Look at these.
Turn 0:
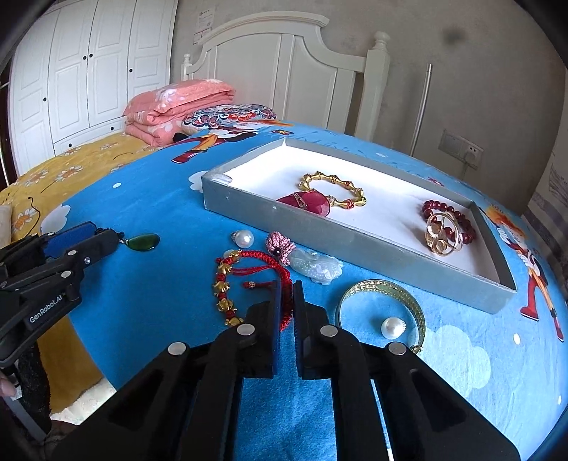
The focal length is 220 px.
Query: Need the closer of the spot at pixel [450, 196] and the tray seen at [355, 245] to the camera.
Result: the tray seen at [355, 245]
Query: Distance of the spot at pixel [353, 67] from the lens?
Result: ~0.630m
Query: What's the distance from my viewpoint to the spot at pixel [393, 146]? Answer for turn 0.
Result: ~0.741m
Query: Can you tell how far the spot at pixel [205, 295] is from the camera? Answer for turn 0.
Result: ~0.125m
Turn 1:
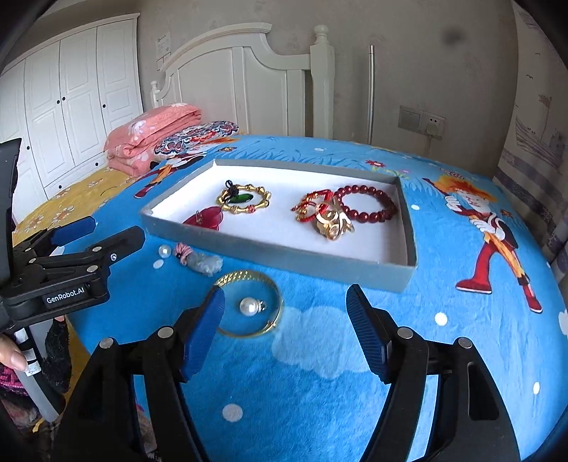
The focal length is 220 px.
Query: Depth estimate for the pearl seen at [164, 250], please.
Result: ~0.201m
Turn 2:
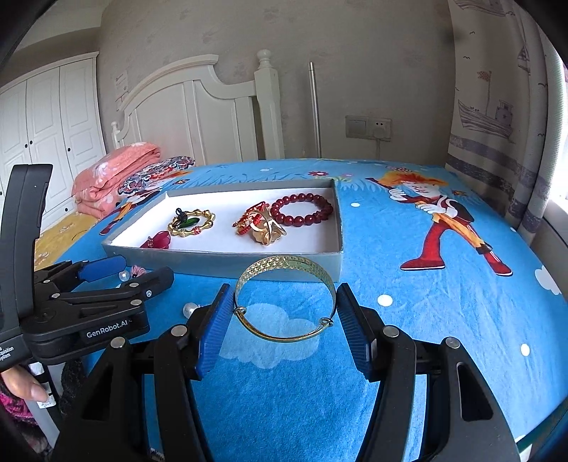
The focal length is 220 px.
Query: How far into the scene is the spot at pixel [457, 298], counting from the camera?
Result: ~0.138m
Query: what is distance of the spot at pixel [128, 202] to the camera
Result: ~0.426m
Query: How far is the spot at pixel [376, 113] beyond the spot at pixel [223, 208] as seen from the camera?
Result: ~0.355m
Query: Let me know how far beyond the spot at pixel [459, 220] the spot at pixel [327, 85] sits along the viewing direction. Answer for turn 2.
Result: ~0.444m
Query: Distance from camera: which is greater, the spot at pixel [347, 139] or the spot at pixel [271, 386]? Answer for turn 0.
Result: the spot at pixel [347, 139]
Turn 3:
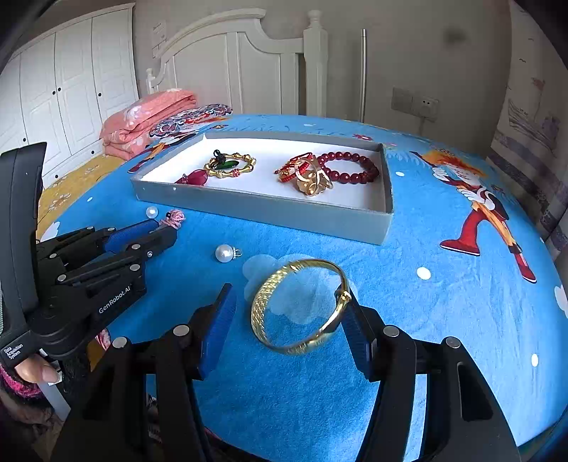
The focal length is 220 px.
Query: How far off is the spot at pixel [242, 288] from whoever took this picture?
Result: ~0.144m
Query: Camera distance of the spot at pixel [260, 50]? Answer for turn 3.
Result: ~0.705m
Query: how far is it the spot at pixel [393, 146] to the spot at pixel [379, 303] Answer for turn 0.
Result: ~0.812m
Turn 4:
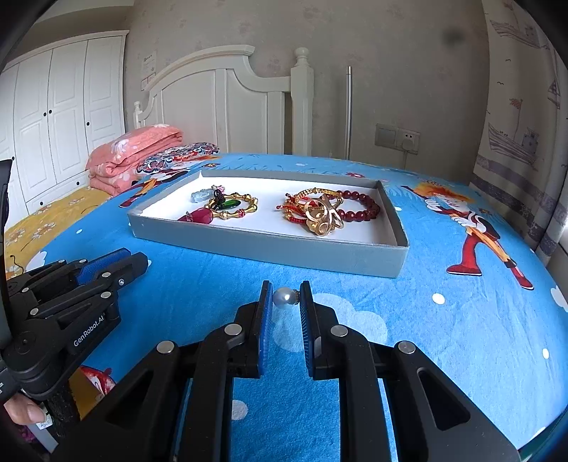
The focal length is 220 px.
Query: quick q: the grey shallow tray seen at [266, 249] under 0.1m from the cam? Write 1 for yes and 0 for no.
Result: 0
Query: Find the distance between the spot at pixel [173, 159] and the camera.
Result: ~0.701m
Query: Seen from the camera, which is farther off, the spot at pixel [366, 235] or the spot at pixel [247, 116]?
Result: the spot at pixel [247, 116]
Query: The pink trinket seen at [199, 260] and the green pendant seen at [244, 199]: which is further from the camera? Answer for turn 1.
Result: the green pendant
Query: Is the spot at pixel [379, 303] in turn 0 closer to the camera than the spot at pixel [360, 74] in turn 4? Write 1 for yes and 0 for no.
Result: 1
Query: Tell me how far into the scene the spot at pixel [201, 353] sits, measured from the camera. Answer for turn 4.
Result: ~0.061m
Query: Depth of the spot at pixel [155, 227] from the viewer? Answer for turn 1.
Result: ~0.220m
